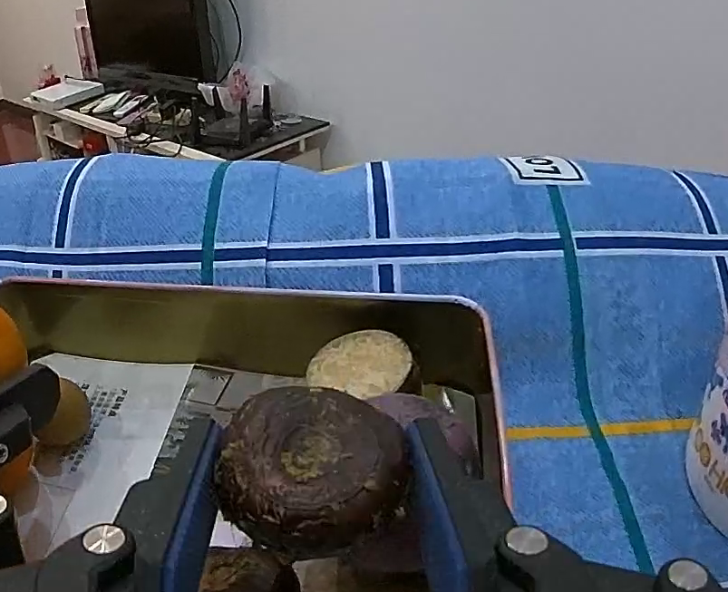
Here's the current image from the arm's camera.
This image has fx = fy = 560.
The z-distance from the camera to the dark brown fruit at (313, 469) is 10.2cm.
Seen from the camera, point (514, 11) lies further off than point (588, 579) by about 97.1cm.
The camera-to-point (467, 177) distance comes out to 24.6cm.
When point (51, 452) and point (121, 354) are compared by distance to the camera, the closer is point (51, 452).
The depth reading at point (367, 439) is 10.9cm.
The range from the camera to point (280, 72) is 155.2cm.
